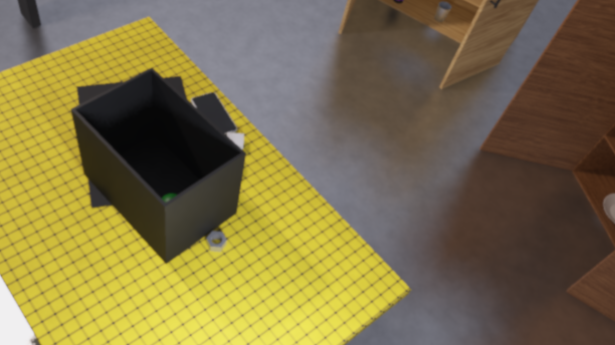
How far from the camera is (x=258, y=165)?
141.6 centimetres

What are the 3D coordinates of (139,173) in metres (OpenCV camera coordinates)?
(-0.389, 0.001, 1.333)

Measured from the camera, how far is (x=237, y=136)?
1.430 meters

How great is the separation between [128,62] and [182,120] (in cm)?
40.0

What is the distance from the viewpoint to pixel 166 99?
4.129 feet

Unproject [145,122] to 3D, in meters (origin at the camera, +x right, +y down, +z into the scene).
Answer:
(-0.378, -0.116, 1.344)

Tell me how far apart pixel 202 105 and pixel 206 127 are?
310 millimetres

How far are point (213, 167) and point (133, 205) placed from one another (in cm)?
19.5

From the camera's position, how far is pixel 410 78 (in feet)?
8.888

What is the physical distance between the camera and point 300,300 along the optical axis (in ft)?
4.024

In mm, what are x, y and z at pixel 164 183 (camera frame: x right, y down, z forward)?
(-329, 24, 1330)

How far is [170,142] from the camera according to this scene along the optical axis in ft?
4.465

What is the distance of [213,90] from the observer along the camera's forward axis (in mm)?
1538

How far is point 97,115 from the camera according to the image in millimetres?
1200

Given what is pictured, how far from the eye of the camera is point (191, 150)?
1303mm
